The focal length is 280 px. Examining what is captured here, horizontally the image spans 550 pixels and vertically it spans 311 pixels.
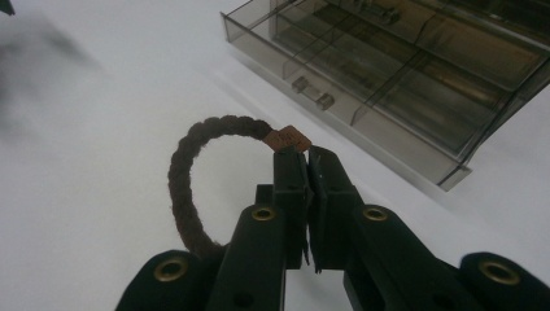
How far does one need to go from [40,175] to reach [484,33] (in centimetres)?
34.0

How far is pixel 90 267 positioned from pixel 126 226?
3.4 cm

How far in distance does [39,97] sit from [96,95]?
0.180ft

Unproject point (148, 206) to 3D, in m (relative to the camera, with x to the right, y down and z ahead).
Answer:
(-0.096, 0.039, 0.215)

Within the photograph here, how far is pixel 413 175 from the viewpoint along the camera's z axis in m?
0.230

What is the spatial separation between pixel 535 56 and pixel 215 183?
22.3cm

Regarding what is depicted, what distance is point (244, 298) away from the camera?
0.159ft

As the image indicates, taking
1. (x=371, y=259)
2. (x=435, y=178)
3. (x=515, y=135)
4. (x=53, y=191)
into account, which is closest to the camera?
(x=371, y=259)

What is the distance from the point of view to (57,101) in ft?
0.895

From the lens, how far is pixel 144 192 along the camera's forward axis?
0.727ft

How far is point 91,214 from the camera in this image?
21.1 centimetres

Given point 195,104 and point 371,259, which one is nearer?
point 371,259

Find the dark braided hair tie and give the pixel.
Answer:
(196,175)

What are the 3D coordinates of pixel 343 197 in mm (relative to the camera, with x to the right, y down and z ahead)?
(18, 11, 75)

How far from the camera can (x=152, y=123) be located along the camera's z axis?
25.8 cm

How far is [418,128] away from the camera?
24.8cm

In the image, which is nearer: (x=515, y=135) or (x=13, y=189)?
(x=13, y=189)

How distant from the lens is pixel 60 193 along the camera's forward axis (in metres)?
0.220
